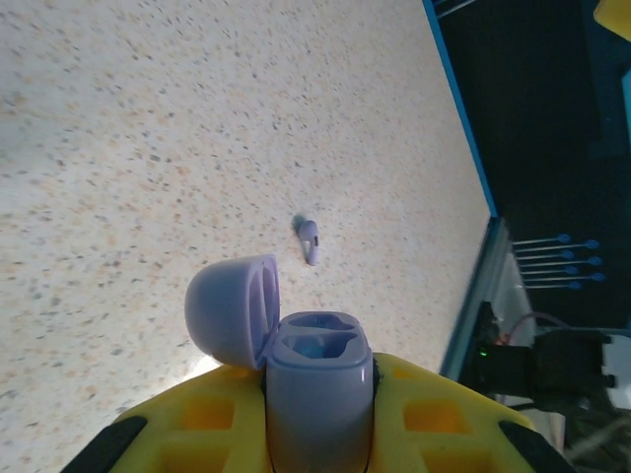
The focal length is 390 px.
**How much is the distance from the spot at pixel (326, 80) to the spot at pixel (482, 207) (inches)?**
Estimated: 15.9 in.

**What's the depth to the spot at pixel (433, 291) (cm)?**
44.2 cm or so.

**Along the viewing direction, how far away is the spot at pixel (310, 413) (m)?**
The depth is 0.067 m.

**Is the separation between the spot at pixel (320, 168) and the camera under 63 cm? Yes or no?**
yes

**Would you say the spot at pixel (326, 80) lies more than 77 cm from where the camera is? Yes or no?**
no

